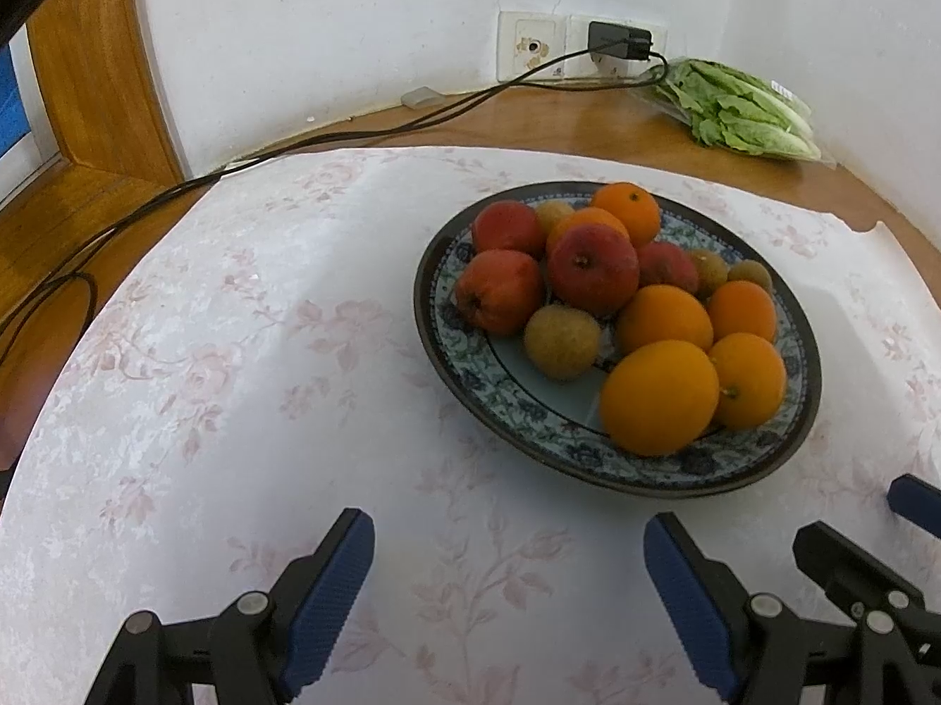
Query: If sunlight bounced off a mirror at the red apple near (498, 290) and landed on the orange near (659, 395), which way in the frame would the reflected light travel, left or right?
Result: right
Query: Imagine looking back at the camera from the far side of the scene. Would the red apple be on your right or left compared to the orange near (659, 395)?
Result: right
